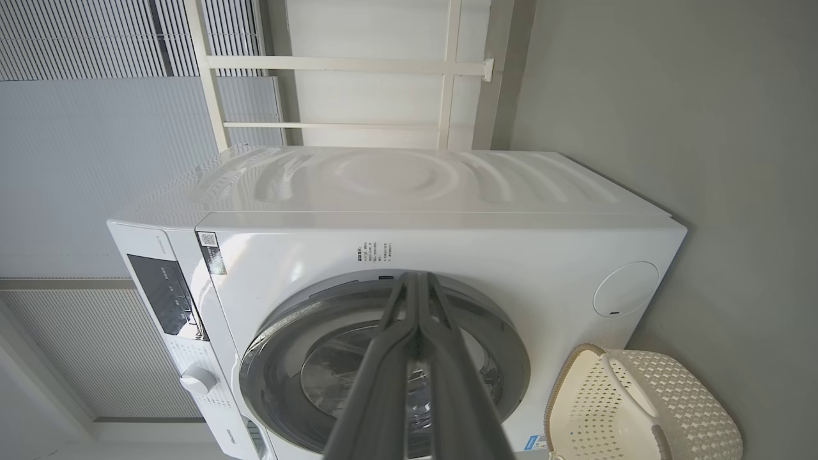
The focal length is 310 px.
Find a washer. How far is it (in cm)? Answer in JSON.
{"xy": [271, 245], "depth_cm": 38.2}
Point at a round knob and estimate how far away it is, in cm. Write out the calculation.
Pixel: (197, 381)
Opposite edges: (185, 371), (209, 390)
Size in pixels = √((209 - 185)² + (390 - 371)²) = 31 px
Physical size ≈ 5.0 cm
Depth = focal length × physical size / size in pixels = 310 × 5.0 / 31 = 50.0 cm
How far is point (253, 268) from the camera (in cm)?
39.6
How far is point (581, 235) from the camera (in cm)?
41.1
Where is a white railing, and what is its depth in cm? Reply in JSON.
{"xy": [447, 68], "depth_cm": 100.1}
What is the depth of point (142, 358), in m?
1.689
